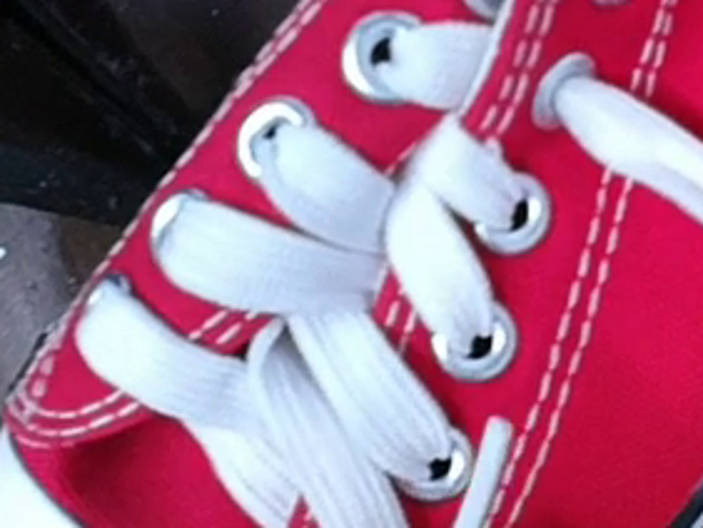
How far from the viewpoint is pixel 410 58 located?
0.285 feet

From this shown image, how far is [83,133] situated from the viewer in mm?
117

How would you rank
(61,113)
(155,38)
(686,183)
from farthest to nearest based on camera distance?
1. (155,38)
2. (61,113)
3. (686,183)

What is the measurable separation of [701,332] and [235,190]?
5.6 cm

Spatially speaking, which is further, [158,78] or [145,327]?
[158,78]

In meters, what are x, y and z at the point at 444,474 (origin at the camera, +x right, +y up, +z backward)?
(0.011, -0.025, -0.097)

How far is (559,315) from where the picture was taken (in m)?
0.095

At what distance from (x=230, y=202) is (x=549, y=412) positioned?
0.044 metres

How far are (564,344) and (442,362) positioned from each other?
0.046 feet

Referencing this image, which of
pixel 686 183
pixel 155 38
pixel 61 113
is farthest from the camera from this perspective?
pixel 155 38

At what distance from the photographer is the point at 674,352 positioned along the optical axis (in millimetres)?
93

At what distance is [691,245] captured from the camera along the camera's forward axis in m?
0.091

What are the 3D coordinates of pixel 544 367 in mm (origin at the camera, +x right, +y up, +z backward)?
(22, -12, -95)

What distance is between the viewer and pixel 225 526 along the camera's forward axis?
0.101m

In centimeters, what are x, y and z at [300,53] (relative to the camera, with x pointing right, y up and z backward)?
(-0.6, 2.3, -9.2)

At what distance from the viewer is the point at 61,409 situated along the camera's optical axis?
10.2 cm

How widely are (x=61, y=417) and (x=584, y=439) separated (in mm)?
64

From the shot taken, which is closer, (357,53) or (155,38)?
(357,53)

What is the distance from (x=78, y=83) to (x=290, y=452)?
61mm

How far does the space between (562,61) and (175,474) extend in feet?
0.220

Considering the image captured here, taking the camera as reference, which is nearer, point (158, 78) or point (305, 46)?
point (305, 46)

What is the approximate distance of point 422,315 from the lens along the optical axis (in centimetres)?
9.5

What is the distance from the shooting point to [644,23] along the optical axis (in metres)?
0.088
